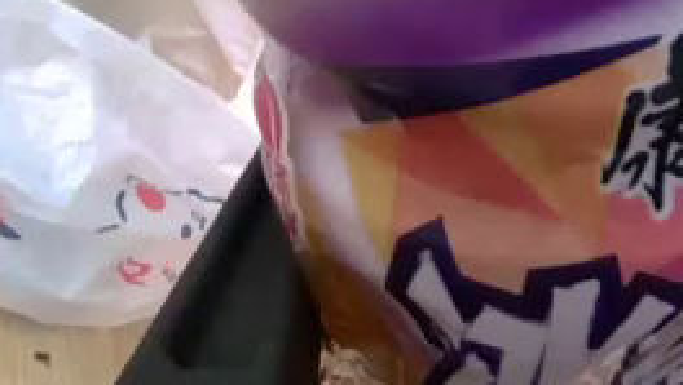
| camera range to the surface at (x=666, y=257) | 3 inches |
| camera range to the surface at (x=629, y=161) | 3 inches |
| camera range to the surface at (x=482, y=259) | 3 inches |
